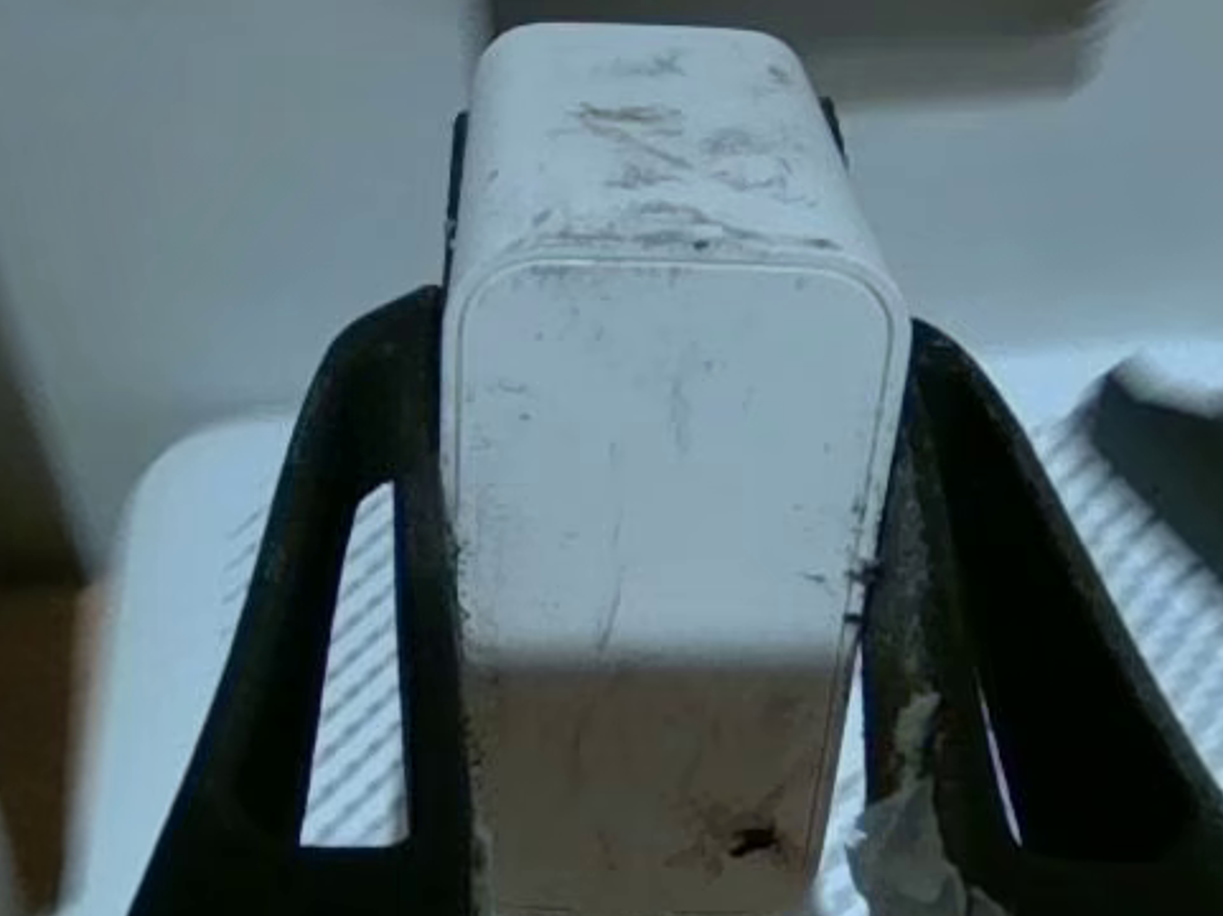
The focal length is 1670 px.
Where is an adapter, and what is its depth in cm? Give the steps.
Position in the image: (675, 426)
Edges: (440, 467), (885, 483)
Size in the image = sqrt((885 - 440)**2 + (483 - 467)**2) = 445 px
Actual size ~ 3.0 cm
Distance from the camera = focal length * actual size / size in the image = 1670 * 3.0 / 445 = 11.3 cm
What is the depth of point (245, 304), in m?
0.267
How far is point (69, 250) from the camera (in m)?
0.257
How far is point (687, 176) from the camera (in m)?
0.113
